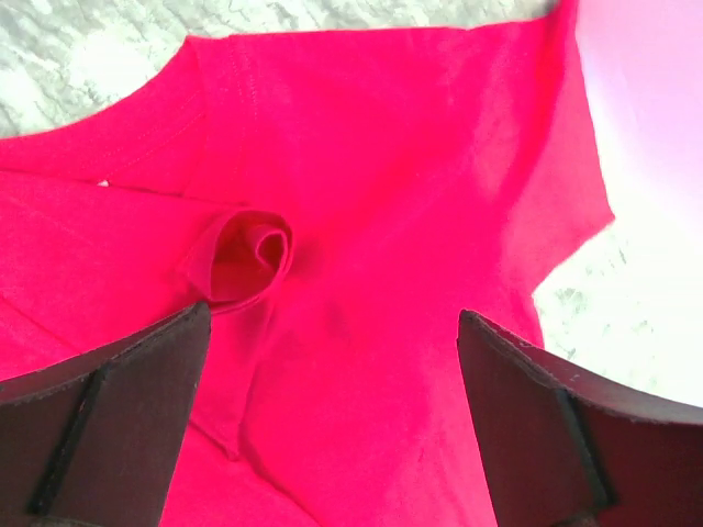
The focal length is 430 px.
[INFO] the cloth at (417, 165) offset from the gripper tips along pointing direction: 135 millimetres
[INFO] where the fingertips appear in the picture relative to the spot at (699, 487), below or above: Above
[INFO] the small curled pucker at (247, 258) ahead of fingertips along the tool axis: 59 millimetres
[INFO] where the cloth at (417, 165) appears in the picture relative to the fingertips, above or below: Above
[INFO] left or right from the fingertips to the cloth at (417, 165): Right
